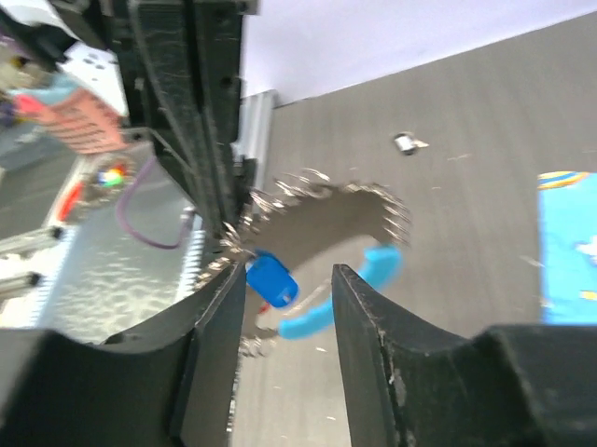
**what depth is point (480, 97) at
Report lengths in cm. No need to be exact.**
58 cm.

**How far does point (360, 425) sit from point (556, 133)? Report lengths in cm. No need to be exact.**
56 cm.

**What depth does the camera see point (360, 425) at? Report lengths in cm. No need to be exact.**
9 cm.

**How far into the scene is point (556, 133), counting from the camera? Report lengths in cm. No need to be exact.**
50 cm.

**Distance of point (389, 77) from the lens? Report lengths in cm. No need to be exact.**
69 cm.

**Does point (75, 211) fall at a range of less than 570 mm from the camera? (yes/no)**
No.

